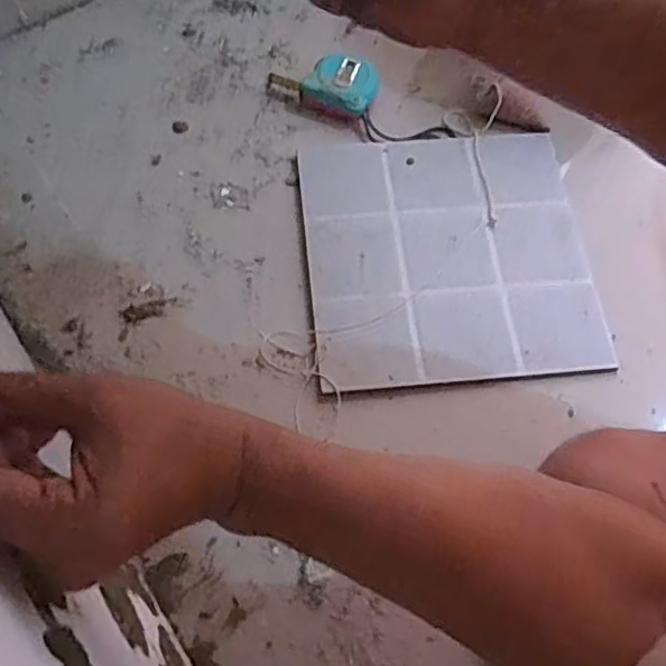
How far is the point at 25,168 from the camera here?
2.078 feet

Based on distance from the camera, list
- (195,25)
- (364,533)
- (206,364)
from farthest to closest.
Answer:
(195,25), (206,364), (364,533)

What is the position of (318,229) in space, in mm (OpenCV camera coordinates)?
(-13, -93, 599)

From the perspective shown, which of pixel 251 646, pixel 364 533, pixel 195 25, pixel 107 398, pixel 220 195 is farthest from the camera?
pixel 195 25

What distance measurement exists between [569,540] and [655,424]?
11.08 inches

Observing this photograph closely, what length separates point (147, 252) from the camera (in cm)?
60.0

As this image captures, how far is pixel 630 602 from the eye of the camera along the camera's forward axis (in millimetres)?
301

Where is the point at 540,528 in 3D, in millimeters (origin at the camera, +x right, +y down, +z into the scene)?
(99, 93, 317)

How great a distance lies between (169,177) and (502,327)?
339 mm

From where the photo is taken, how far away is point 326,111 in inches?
26.34

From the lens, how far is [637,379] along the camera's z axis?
563 millimetres

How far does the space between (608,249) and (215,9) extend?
1.592 ft

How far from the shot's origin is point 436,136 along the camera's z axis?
663mm

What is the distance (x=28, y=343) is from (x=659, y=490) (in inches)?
19.15

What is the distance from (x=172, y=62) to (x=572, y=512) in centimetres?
60.3

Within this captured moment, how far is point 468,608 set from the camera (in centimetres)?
31.5

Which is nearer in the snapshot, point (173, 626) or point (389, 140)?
point (173, 626)

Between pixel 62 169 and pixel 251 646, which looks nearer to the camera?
pixel 251 646

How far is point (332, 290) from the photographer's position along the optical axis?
0.577 metres

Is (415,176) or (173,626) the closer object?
(173,626)

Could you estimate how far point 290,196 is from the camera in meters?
0.630

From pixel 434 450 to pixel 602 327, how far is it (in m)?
0.184

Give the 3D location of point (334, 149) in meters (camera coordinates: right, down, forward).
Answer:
(0.002, -0.179, 0.654)
